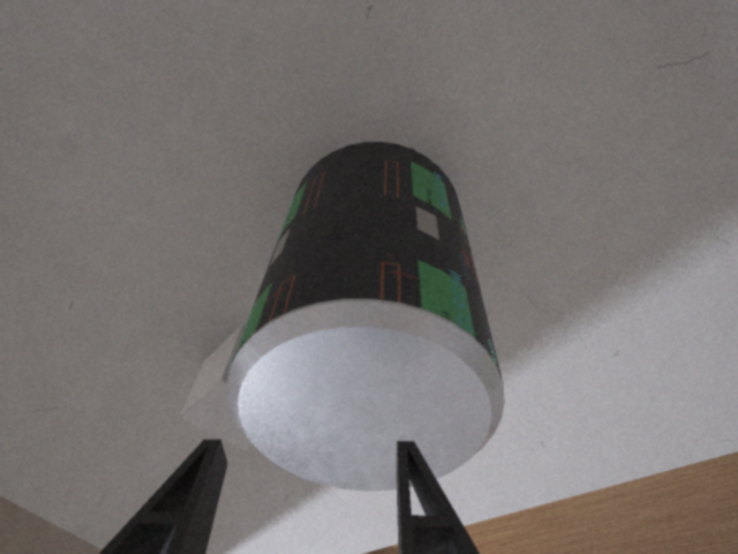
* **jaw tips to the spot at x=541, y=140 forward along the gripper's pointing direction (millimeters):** 127
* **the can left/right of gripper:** right
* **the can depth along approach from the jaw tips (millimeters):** 19
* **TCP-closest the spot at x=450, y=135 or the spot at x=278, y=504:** spot at x=450, y=135
